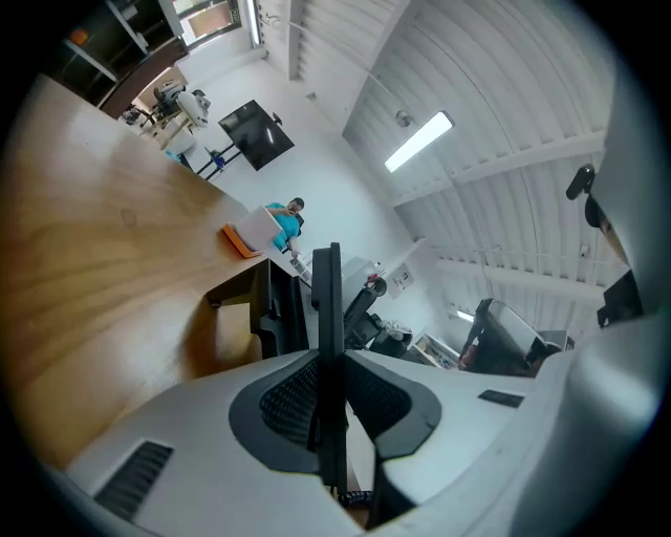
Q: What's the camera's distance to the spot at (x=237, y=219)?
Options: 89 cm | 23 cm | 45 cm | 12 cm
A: 45 cm
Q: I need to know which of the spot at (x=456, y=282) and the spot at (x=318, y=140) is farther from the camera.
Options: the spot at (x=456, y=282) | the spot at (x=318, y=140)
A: the spot at (x=456, y=282)
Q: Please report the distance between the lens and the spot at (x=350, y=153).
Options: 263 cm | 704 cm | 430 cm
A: 263 cm
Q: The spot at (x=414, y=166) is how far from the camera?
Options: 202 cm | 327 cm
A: 202 cm
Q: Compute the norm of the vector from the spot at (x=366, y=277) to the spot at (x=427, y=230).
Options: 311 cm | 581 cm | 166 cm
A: 166 cm
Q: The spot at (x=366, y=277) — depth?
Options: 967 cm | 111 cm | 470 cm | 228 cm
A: 228 cm
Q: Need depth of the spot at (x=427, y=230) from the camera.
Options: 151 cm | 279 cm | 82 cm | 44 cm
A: 279 cm
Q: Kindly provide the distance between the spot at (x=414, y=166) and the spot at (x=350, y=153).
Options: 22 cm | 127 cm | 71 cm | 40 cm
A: 127 cm
